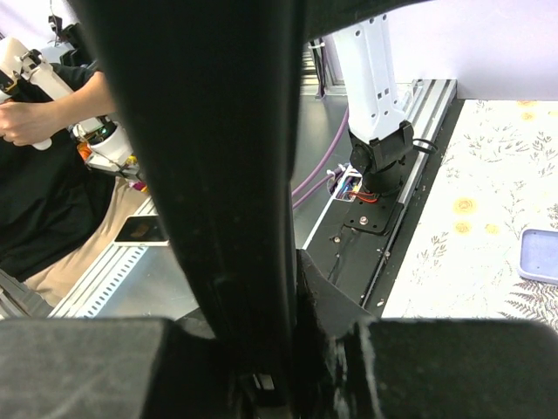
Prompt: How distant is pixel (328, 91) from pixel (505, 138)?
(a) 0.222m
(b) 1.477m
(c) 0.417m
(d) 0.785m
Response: c

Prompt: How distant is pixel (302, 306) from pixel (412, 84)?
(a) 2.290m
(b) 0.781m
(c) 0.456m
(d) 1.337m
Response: b

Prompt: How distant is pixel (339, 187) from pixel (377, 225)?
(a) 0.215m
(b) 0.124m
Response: b

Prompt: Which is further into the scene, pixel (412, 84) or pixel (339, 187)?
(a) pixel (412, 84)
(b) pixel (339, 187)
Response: a

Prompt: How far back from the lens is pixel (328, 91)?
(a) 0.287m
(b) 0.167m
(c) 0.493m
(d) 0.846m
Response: d

